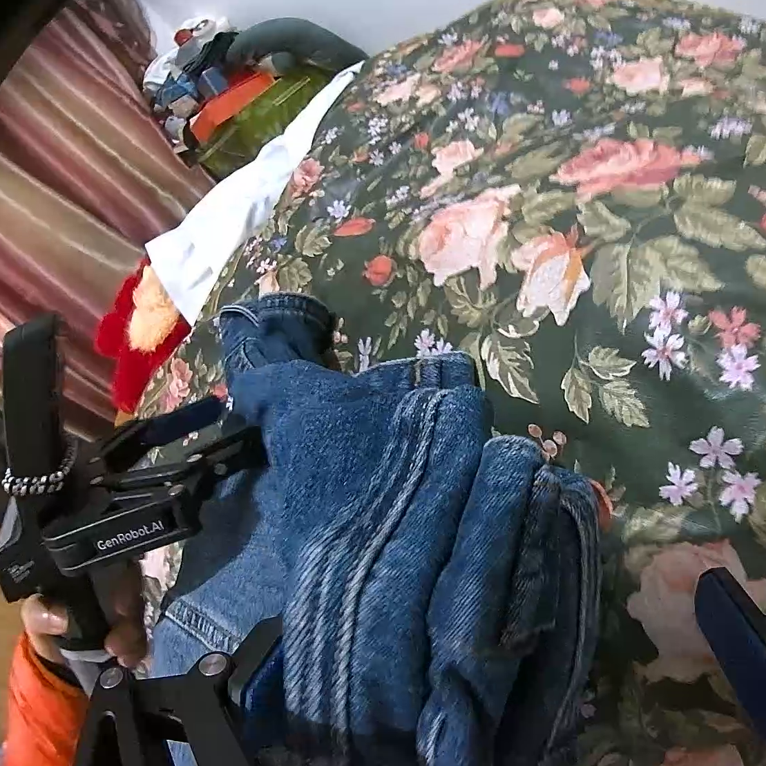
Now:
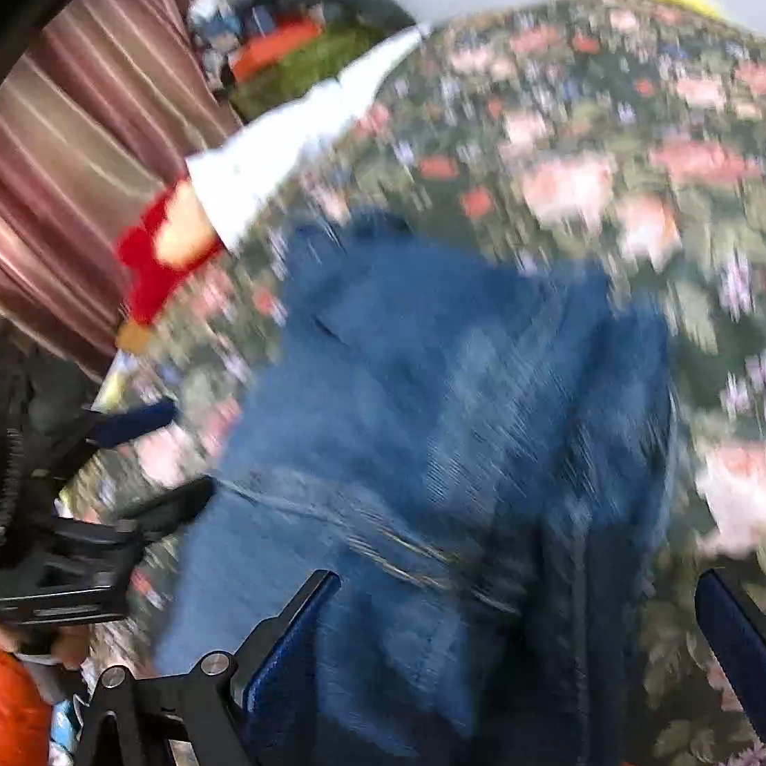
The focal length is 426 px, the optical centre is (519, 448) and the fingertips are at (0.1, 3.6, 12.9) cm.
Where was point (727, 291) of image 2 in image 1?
[651, 338]
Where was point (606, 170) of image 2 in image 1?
[503, 202]
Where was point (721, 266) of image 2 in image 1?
[641, 303]
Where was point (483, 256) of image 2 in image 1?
[387, 331]
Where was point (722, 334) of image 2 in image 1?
[651, 399]
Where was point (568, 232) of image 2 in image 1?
[461, 289]
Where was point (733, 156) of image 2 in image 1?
[664, 146]
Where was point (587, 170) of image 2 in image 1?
[483, 206]
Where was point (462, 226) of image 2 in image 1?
[368, 298]
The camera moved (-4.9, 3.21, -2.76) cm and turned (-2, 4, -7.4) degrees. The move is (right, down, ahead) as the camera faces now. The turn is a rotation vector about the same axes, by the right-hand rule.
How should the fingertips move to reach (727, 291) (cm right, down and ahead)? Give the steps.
Same point in image 1: (651, 338)
Lens distortion: too large to triangulate
Depth by eye ≈ 15.0 cm
Right of the camera ≈ 8.5 cm
Down from the camera ≈ -6.4 cm
From the fingertips = (right, down, depth) - fingertips = (8.5, -6.4, 15.0) - (0.1, 3.6, 12.9) = (8.4, -10.0, 2.1) cm
Would the fingertips close on that exact spot? no
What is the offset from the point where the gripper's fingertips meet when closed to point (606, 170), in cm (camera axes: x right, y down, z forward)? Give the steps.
Same point in image 1: (503, 202)
Lens distortion: too large to triangulate
Depth by eye ≈ 18.2 cm
Right of the camera ≈ 4.5 cm
Down from the camera ≈ -14.3 cm
From the fingertips = (right, down, depth) - fingertips = (4.5, -14.3, 18.2) - (0.1, 3.6, 12.9) = (4.4, -17.9, 5.3) cm
Would the fingertips close on that exact spot? no
